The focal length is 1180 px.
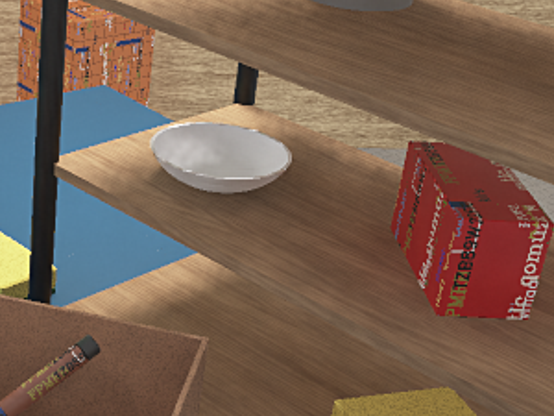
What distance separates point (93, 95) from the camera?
1.578m

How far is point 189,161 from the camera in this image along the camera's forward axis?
0.999 meters

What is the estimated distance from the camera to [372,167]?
1050 mm

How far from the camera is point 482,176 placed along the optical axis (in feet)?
2.842

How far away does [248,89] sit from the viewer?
1141 mm

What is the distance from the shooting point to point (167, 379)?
2.811ft

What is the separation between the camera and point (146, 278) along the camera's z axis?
1.130 meters

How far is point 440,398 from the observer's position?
0.964 m

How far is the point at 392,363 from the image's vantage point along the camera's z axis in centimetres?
105.6
